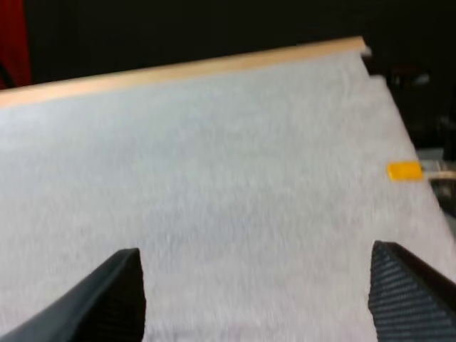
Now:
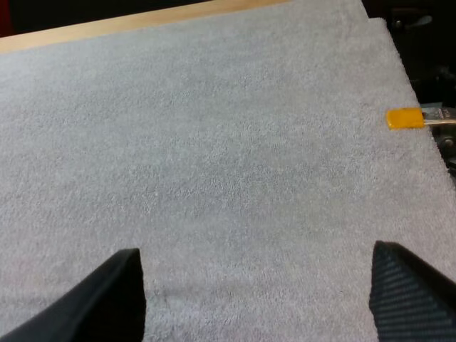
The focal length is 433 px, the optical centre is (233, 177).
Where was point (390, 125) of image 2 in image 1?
[390, 177]
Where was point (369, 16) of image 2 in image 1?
[370, 76]
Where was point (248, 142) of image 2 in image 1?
[256, 190]
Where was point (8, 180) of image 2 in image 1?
[27, 223]
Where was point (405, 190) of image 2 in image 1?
[406, 239]
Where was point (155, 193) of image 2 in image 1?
[167, 237]
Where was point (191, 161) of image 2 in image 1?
[202, 207]
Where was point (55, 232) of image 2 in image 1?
[70, 274]
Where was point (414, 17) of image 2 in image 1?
[411, 77]
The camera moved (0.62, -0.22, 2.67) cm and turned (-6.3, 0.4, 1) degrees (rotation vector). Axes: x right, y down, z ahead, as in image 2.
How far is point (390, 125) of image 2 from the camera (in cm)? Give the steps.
Match in image 1: (390, 177)
Lens distortion: small
Without the rotation = (390, 177) rotated by (6.3, -0.4, -1) degrees = (387, 127)
Parallax in x = 387 - 390 = -3 px, too small to triangulate
Depth by eye ≈ 46.4 cm
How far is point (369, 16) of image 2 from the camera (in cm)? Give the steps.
Match in image 1: (370, 76)
Lens distortion: small
Without the rotation = (370, 76) rotated by (6.3, -0.4, -1) degrees = (369, 22)
Parallax in y = 22 - 16 = 6 px, too small to triangulate
Depth by eye ≈ 61.0 cm
